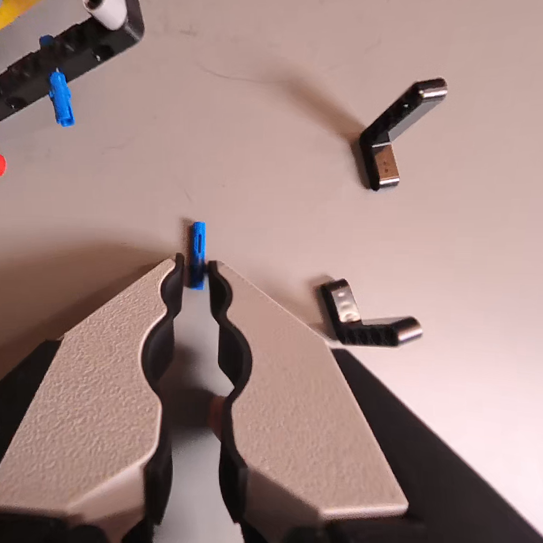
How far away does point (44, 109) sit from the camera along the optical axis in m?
0.147

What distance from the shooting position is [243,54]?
0.563 ft

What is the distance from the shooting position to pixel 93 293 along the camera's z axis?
143 mm

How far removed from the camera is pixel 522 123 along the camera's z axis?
0.663 ft

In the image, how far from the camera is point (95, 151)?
0.150m

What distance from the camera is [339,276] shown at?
0.170 meters

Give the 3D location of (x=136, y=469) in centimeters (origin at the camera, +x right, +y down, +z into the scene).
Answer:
(-2.2, 3.2, 6.4)

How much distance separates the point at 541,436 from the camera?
0.184 m

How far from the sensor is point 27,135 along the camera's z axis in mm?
144

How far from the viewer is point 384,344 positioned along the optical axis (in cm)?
13.7
